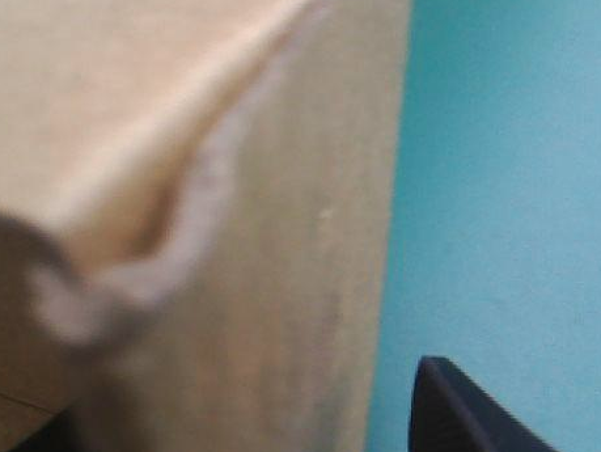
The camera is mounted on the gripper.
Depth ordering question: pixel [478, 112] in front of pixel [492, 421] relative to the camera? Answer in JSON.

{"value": false}

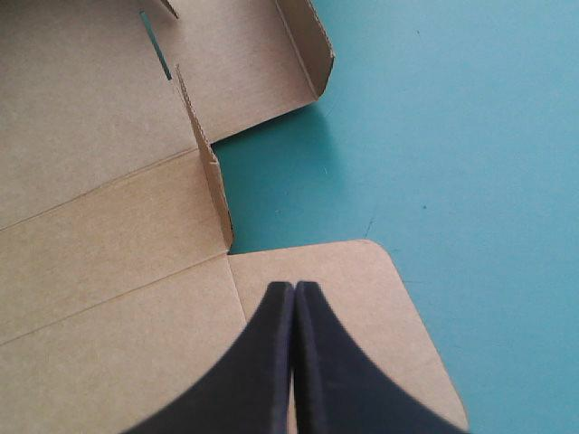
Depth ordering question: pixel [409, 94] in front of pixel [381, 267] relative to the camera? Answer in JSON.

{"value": false}

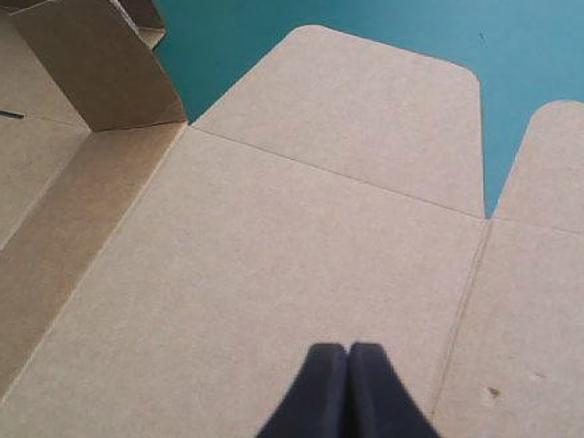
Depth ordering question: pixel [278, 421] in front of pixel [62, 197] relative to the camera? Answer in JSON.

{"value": true}

